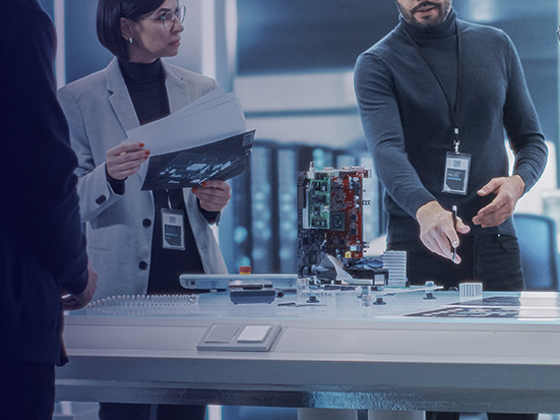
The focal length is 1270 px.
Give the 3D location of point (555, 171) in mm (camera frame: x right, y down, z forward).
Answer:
(1198, -170, 5454)

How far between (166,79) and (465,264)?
79 cm

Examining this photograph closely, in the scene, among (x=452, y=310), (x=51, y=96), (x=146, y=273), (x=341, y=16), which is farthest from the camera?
(x=341, y=16)

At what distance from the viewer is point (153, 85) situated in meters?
2.88

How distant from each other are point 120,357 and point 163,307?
218 mm

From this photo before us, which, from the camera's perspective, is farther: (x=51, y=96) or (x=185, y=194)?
(x=185, y=194)

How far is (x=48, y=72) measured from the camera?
5.52ft

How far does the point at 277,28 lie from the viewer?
17.2ft

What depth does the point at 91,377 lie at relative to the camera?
1998 mm

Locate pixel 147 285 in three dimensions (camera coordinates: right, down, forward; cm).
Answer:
(-28, 16, 271)

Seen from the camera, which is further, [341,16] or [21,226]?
[341,16]

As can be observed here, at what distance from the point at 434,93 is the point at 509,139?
27cm

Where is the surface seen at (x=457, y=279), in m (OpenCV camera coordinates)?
(0.39, 0.15, 2.78)

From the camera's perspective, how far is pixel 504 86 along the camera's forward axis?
2850 mm

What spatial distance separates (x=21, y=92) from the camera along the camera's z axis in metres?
1.66

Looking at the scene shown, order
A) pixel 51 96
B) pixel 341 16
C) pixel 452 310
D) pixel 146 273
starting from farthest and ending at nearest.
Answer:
pixel 341 16
pixel 146 273
pixel 452 310
pixel 51 96

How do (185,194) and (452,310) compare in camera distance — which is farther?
(185,194)

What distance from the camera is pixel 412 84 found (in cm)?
278

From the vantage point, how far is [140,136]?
7.59 feet

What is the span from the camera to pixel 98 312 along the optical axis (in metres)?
2.12

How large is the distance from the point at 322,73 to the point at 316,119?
7.4 inches

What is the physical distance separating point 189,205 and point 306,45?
8.52 feet

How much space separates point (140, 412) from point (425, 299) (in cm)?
80
